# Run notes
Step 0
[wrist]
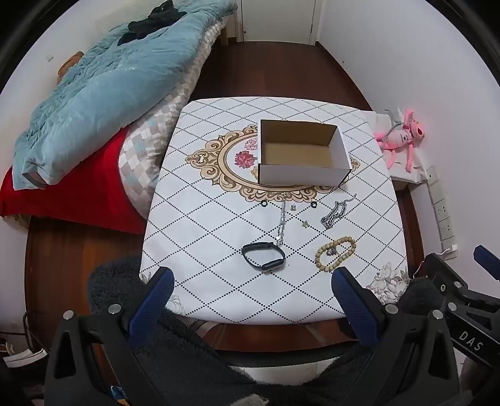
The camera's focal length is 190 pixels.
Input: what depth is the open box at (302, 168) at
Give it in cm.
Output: roughly 33.3 centimeters
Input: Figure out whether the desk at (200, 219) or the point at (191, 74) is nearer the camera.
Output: the desk at (200, 219)
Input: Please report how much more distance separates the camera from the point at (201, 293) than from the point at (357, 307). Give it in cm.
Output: roughly 24.2 centimeters
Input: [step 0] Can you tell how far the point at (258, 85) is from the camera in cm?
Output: roughly 121.0 centimeters
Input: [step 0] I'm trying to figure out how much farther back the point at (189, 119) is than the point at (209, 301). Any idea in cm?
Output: roughly 15.5 centimeters
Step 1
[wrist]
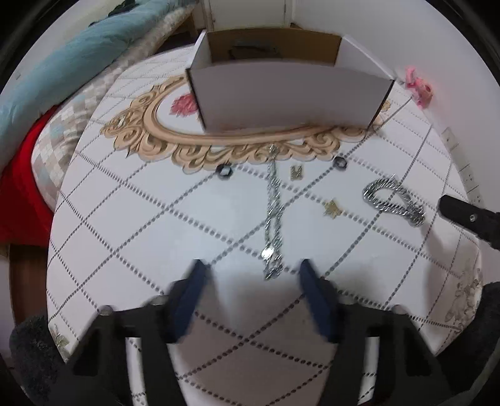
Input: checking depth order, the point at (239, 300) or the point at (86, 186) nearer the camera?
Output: the point at (239, 300)
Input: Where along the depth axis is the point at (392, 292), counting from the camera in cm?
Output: roughly 11.3 centimeters
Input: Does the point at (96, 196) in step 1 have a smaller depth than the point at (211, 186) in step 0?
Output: yes
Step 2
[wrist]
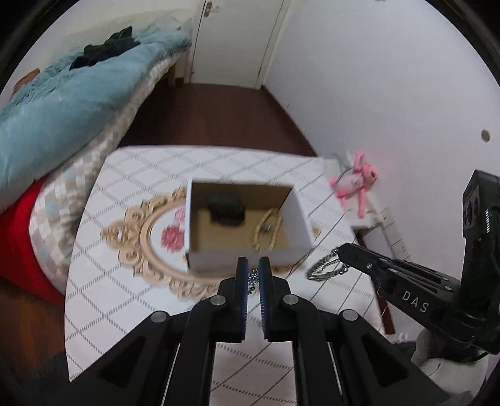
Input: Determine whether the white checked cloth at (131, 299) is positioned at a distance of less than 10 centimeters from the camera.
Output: no
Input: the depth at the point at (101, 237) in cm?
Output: roughly 25.1 centimeters
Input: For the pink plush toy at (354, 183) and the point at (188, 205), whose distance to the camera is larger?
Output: the pink plush toy at (354, 183)
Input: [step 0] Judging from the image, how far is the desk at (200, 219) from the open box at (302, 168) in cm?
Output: roughly 21.4 centimeters
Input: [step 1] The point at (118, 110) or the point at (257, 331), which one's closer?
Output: the point at (257, 331)
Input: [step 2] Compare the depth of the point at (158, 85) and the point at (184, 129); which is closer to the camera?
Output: the point at (184, 129)
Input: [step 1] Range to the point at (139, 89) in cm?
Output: roughly 21.8 centimeters
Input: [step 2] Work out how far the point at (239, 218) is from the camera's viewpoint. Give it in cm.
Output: roughly 32.4 centimeters
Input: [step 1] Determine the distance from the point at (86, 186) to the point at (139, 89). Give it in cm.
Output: roughly 17.7 centimeters
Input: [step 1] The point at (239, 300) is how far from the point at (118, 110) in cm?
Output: roughly 29.4 centimeters
